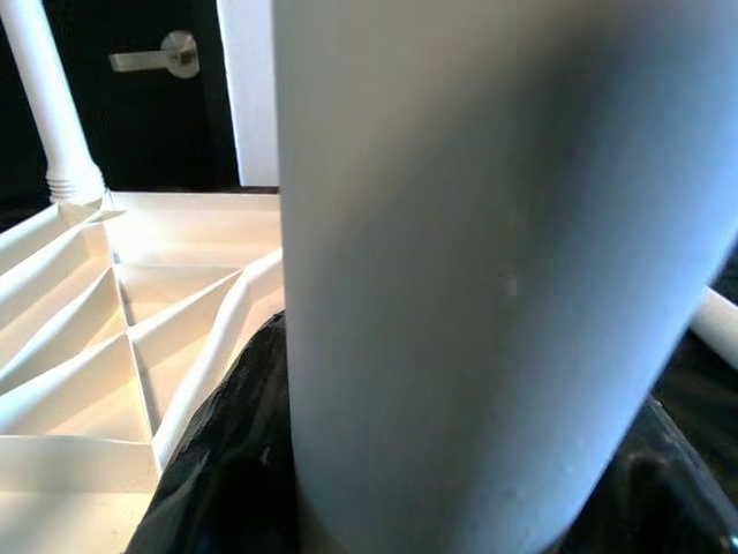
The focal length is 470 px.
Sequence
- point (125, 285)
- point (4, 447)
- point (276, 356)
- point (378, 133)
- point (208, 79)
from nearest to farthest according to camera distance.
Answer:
1. point (378, 133)
2. point (276, 356)
3. point (4, 447)
4. point (125, 285)
5. point (208, 79)

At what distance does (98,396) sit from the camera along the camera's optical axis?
0.861 ft

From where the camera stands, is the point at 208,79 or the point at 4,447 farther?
the point at 208,79

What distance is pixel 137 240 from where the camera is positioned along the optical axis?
437mm

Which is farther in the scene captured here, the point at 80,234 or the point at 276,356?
the point at 80,234

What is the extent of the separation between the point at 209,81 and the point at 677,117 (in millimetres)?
634

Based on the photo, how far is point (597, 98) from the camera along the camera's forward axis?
42mm

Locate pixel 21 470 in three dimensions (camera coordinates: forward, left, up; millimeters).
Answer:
(213, 159, -91)

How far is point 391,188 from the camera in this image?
0.161 feet

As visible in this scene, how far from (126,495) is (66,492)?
0.091 feet

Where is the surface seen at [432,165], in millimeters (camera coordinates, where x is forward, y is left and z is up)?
(47, -6, 11)

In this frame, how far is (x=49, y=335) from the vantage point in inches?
10.99

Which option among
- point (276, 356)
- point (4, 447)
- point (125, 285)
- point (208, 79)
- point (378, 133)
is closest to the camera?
point (378, 133)

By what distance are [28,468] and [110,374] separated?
65 millimetres

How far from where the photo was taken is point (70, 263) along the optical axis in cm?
39.0

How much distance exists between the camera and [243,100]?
608 mm

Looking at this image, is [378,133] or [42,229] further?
[42,229]

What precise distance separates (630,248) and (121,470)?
23.9 cm

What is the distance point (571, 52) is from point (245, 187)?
24.67 inches

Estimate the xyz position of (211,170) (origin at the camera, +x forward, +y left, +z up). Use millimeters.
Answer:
(653, 221, 142)

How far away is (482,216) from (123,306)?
34.8 cm

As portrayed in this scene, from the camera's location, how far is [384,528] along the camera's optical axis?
0.057m

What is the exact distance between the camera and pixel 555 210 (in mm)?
46
